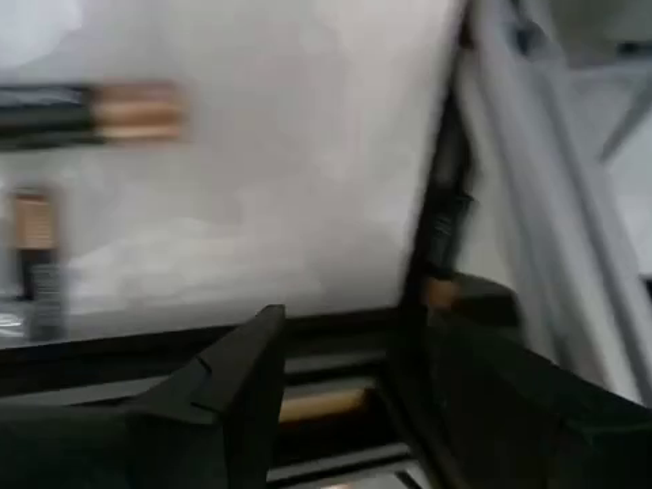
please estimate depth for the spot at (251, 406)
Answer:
0.071m
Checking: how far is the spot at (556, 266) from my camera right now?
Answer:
0.106m
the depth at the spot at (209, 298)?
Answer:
0.137m
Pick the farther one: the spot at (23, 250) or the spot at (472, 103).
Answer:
the spot at (472, 103)
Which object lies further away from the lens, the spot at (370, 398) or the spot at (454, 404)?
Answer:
the spot at (370, 398)
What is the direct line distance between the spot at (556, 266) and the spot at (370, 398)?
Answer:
0.093m
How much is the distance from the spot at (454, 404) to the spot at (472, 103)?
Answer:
0.082m
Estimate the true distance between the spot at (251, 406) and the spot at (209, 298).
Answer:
0.072m
